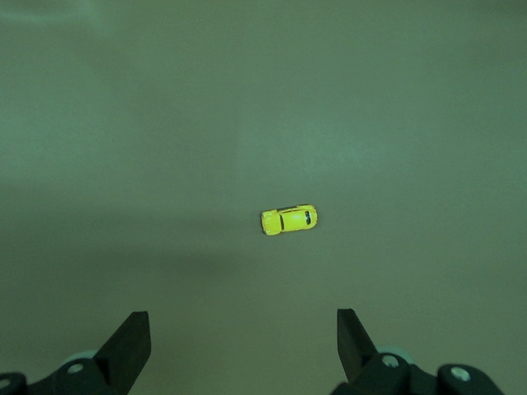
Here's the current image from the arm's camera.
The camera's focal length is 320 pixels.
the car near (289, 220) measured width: 1.7 inches
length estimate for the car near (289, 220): 4.2 inches
